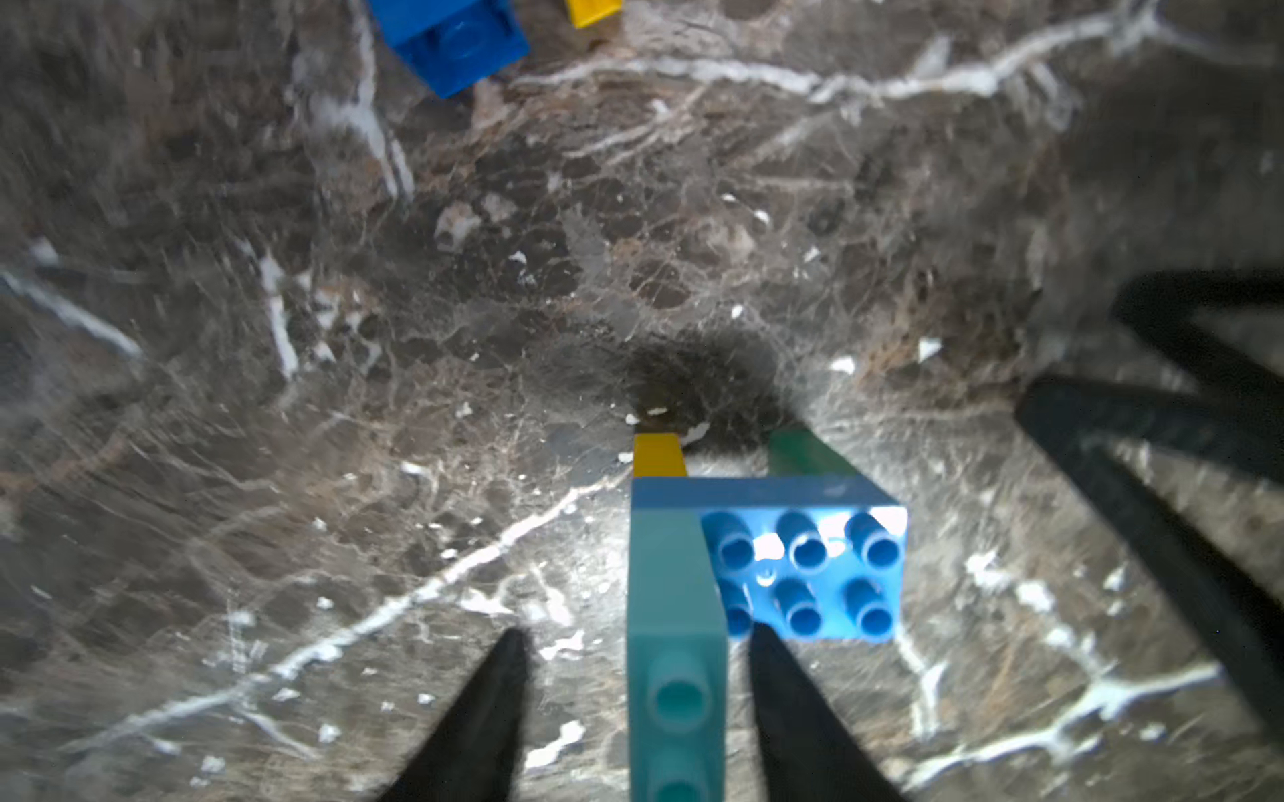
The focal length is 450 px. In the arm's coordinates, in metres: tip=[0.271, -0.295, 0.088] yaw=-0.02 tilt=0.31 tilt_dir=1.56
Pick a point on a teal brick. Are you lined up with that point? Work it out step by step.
Teal brick: at (673, 625)
Where the gripper would land: (631, 643)
Offset right in the picture ≈ 0.007 m
Offset up in the picture ≈ 0.021 m
Picture right, in the arm's axes = (cos(yaw), sin(yaw)) = (cos(-0.02), sin(-0.02)) = (1.000, -0.020)
Picture up, in the arm's axes = (-sin(yaw), cos(yaw)) = (0.020, 1.000)
Move = offset right · picture right + offset up · picture up = 0.007 · (1.000, -0.020) + 0.021 · (0.020, 1.000) = (0.007, 0.021) m
New position = tip + move = (0.271, -0.295) + (0.007, 0.021) = (0.278, -0.274) m
Length of the move = √(0.007² + 0.021²) = 0.022 m
Lined up (within 0.02 m)? 0.022 ≥ 0.02, so no
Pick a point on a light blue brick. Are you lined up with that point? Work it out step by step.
Light blue brick: at (806, 570)
Where the gripper would land: (631, 643)
Offset right in the picture ≈ 0.040 m
Offset up in the picture ≈ 0.011 m
Picture right, in the arm's axes = (cos(yaw), sin(yaw)) = (cos(-0.02), sin(-0.02)) = (1.000, -0.020)
Picture up, in the arm's axes = (-sin(yaw), cos(yaw)) = (0.020, 1.000)
Move = offset right · picture right + offset up · picture up = 0.040 · (1.000, -0.020) + 0.011 · (0.020, 1.000) = (0.040, 0.010) m
New position = tip + move = (0.271, -0.295) + (0.040, 0.010) = (0.311, -0.285) m
Length of the move = √(0.040² + 0.010²) = 0.041 m
Lined up (within 0.02 m)? 0.041 ≥ 0.02, so no
